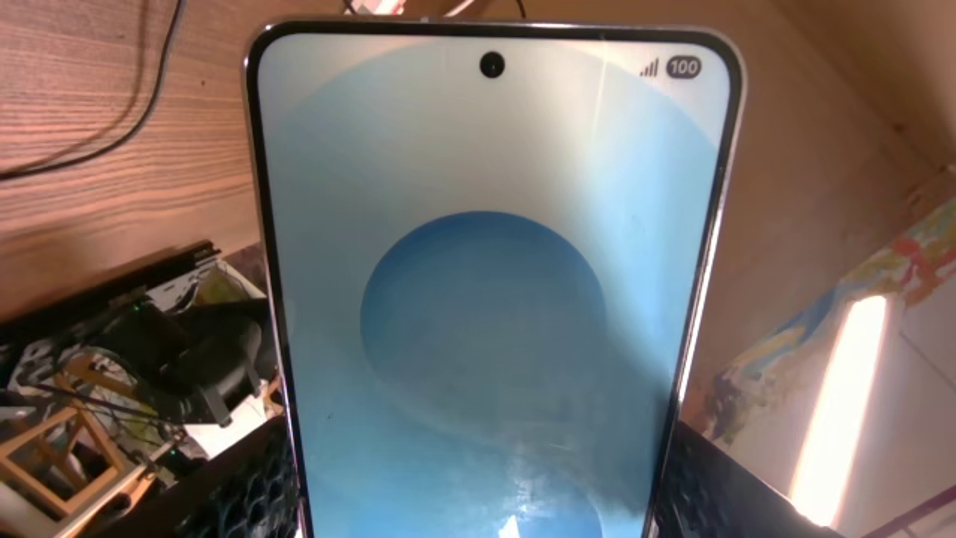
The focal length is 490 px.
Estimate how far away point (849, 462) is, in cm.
186.9
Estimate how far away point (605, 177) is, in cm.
7.3
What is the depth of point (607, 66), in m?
0.068
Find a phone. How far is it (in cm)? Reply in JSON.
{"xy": [493, 157], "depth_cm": 7.3}
